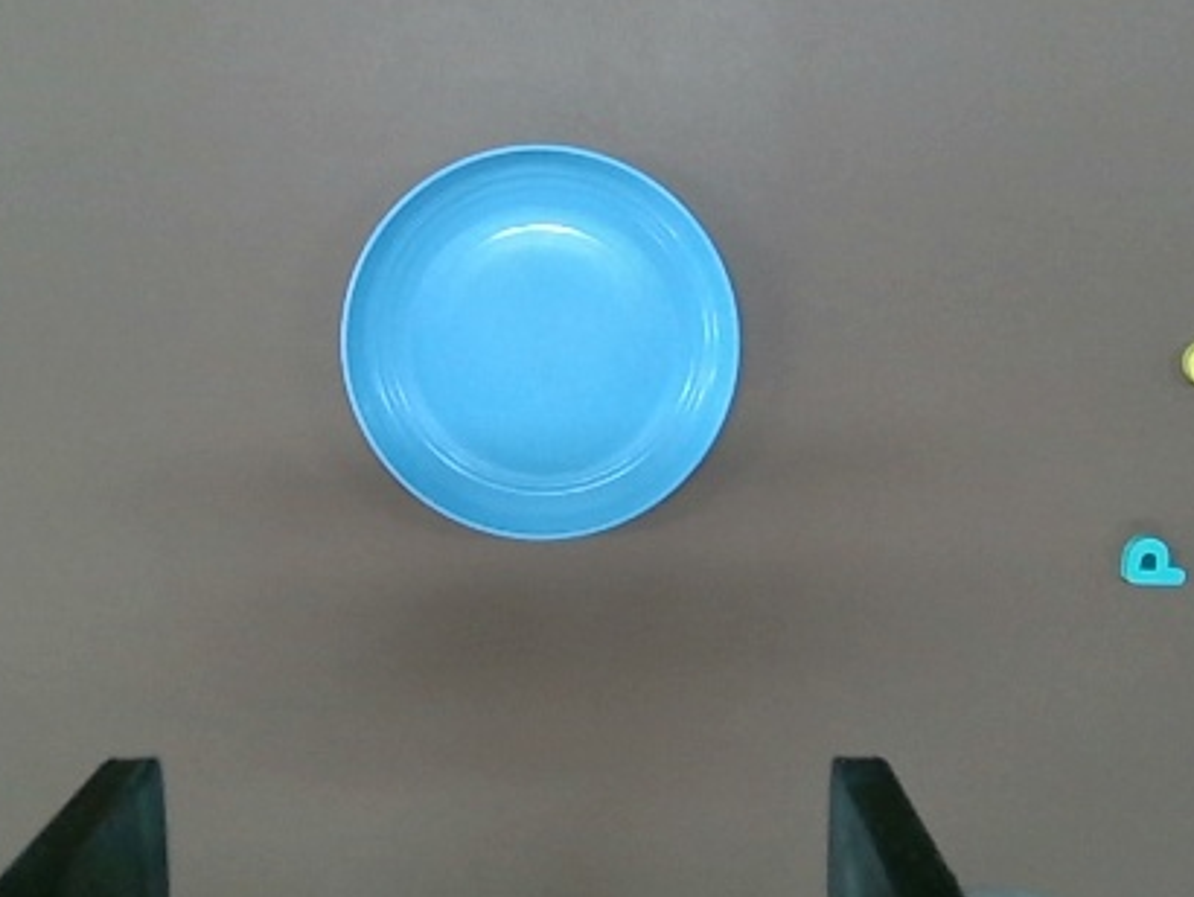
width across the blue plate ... 19.6 cm
